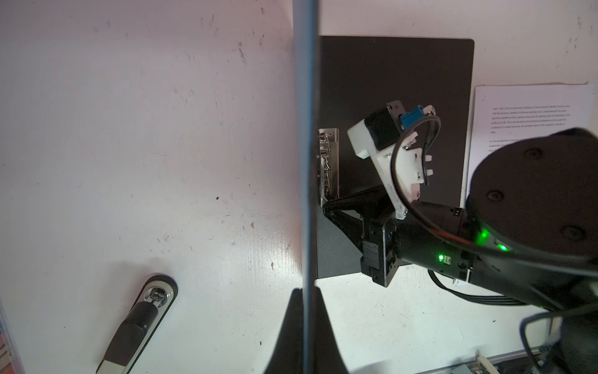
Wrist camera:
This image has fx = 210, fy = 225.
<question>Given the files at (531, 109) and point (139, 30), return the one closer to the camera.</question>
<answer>Point (139, 30).</answer>
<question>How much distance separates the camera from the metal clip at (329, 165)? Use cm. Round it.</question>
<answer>Around 27 cm.</answer>
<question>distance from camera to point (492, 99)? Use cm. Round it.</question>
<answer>Around 31 cm.</answer>
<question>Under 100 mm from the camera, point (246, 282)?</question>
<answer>No.</answer>
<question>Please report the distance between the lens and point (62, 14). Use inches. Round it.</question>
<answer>Around 8 in.</answer>
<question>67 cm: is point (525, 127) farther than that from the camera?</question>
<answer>No.</answer>
